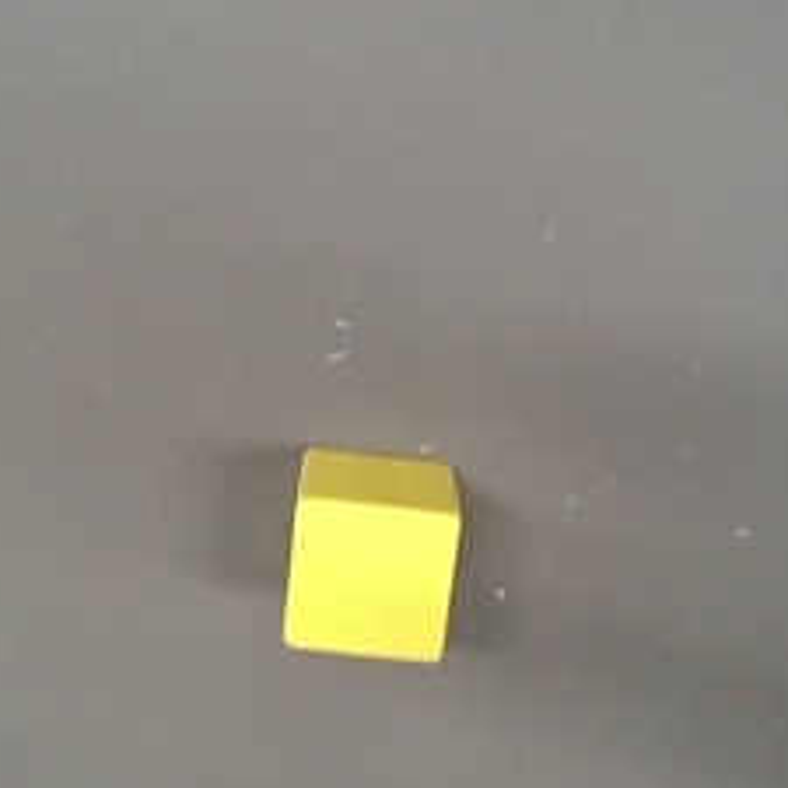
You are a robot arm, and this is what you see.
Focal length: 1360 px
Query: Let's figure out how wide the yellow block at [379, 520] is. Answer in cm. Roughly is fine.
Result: About 5 cm.
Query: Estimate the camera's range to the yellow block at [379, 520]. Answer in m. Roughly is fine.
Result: The depth is 0.40 m.
